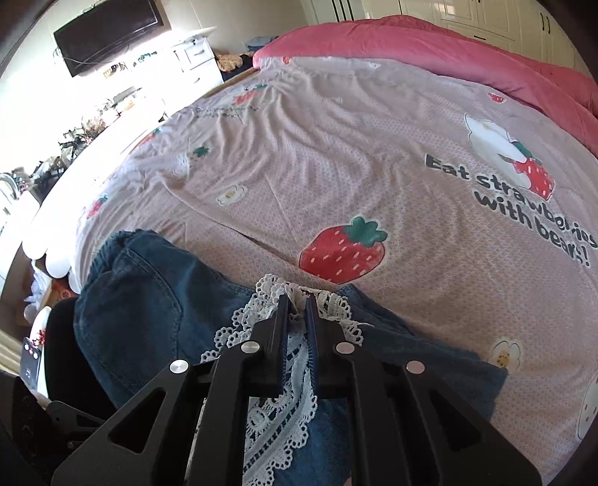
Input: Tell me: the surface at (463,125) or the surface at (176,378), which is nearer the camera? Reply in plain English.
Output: Should be the surface at (176,378).
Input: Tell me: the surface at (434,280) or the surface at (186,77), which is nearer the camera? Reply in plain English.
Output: Should be the surface at (434,280).
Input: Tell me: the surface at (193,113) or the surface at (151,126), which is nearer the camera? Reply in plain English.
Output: Should be the surface at (193,113).
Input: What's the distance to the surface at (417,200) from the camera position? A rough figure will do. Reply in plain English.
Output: Approximately 18 cm.
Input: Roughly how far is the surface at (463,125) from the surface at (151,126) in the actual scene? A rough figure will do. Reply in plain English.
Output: Roughly 152 cm in a straight line.
